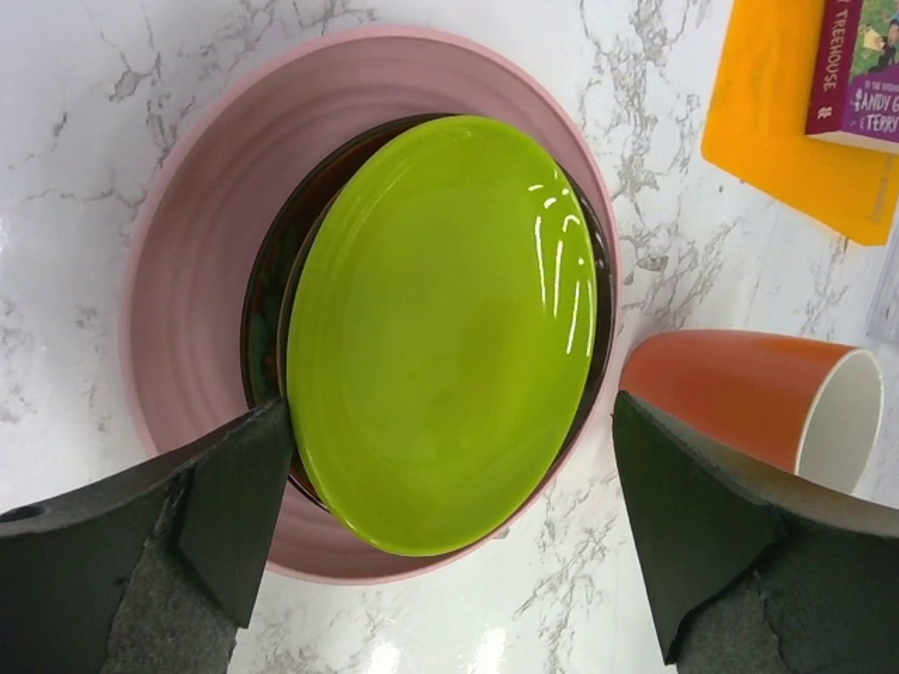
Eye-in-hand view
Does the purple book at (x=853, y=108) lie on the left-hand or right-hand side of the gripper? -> For the purple book at (x=853, y=108), it's right.
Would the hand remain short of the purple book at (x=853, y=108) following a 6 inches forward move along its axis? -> yes
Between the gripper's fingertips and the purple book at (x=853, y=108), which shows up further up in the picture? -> In the picture, the purple book at (x=853, y=108) appears further up.
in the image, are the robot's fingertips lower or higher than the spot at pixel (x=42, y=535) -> The robot's fingertips are higher in the image.
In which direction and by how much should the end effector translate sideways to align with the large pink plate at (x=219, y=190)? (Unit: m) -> About 0.071 metres to the left, I think.
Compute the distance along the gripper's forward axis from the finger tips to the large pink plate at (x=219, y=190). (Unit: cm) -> Estimated 6.2 centimetres.
